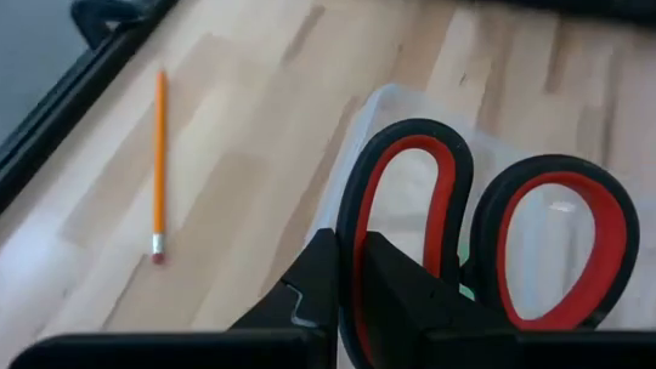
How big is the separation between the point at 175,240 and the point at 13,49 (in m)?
2.058

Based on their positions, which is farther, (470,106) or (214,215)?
(470,106)

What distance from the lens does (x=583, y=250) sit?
254 mm

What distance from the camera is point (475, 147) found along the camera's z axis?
29.7 cm

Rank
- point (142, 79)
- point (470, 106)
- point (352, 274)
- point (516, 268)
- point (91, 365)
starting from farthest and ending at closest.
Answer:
point (142, 79), point (470, 106), point (516, 268), point (352, 274), point (91, 365)

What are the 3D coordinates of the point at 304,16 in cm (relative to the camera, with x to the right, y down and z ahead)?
(-2.3, -16.4, 38.0)

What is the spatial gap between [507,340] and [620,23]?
0.419 meters

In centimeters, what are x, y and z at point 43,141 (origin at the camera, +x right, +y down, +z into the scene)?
(-23.3, -3.5, 30.9)

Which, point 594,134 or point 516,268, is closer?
point 516,268

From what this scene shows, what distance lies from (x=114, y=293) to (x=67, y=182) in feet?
0.355

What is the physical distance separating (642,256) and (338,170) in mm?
200

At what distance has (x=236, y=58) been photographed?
357mm

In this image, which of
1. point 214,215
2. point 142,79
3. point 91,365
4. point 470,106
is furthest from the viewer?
point 142,79

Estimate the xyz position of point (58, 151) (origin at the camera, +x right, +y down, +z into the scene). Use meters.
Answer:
(-0.226, -0.028, 0.319)

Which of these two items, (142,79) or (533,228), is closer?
(533,228)

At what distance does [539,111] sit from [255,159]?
0.223 m

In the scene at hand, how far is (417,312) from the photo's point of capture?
0.209ft

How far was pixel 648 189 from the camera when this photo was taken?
271 millimetres

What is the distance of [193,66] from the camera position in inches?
14.03

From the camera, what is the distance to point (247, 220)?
28.0 cm

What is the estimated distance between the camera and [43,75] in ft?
5.337

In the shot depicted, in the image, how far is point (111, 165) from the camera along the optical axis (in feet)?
1.015

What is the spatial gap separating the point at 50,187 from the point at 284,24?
24.9cm
